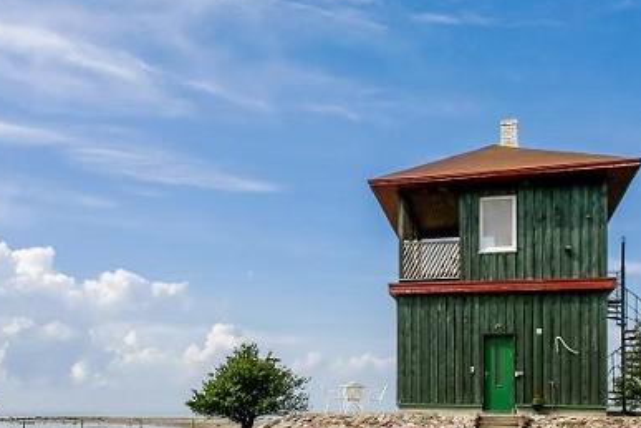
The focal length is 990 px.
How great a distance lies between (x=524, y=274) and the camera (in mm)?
30892

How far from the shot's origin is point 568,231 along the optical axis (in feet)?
100

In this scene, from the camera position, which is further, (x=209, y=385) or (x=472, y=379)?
(x=209, y=385)

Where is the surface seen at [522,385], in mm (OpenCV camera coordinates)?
(6152, 5214, 30498)

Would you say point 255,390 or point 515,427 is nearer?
point 515,427

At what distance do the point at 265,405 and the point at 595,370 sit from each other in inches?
494

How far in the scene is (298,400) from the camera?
126 ft

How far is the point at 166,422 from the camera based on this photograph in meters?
51.0

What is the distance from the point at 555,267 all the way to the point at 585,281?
1.10 m

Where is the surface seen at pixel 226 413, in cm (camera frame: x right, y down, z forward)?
(-345, 729, 3662)

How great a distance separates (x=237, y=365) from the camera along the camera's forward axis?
36555 mm

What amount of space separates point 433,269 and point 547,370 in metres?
4.80

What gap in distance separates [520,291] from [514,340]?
1544mm

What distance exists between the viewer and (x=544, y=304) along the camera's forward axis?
3041 cm

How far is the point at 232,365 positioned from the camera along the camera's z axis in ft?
120

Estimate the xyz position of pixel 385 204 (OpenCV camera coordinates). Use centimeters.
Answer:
(228, -32, 3506)

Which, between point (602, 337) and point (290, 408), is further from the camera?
point (290, 408)

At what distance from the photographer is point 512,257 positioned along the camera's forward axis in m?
31.1

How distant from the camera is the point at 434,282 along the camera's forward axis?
3151 cm

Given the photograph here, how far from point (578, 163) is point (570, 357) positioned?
230 inches

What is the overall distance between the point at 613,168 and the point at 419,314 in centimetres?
754
